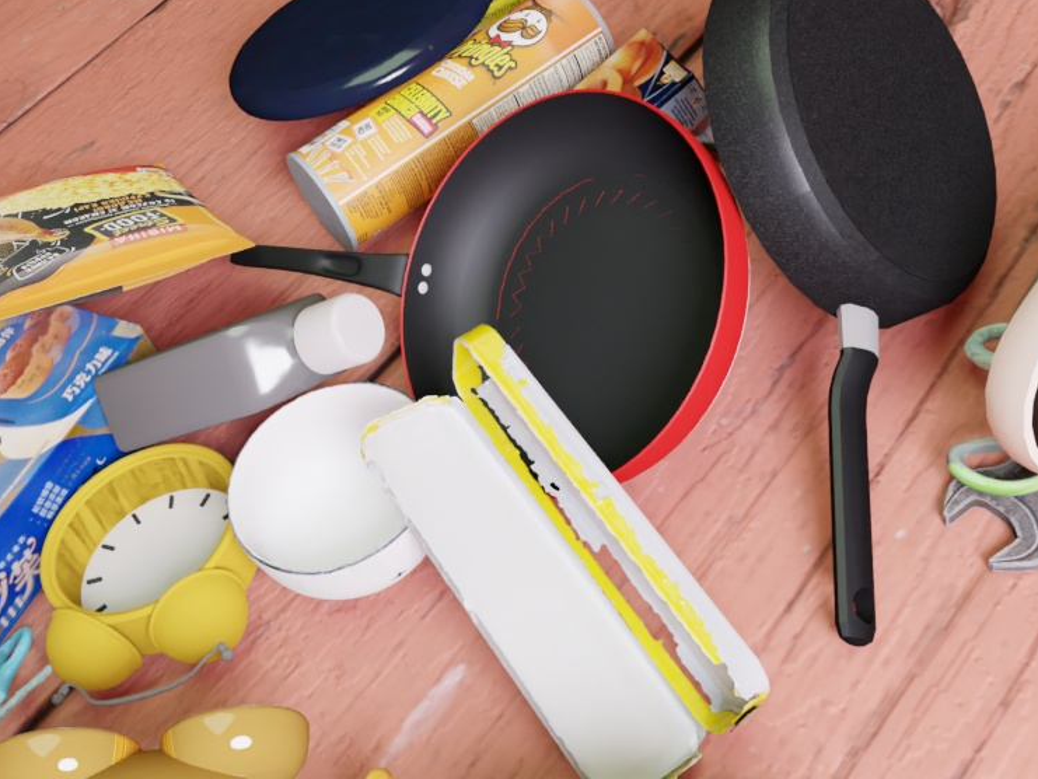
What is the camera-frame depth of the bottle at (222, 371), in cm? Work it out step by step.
Edge pixels: (106, 421), (381, 318)
True size across the line of sight ≈ 15.7 cm
Apparent size = sqrt((381 - 106)^2 + (421 - 318)^2) = 294 px
Focal length ≈ 1290 px
Distance = focal length * true size / apparent size = 1290 * 15.7 / 294 = 68.9 cm
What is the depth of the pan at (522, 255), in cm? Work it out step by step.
Edge pixels: (242, 258), (747, 300)
True size across the line of sight ≈ 28.0 cm
Apparent size = sqrt((747 - 242)^2 + (300 - 258)^2) = 507 px
Distance = focal length * true size / apparent size = 1290 * 28.0 / 507 = 71.2 cm
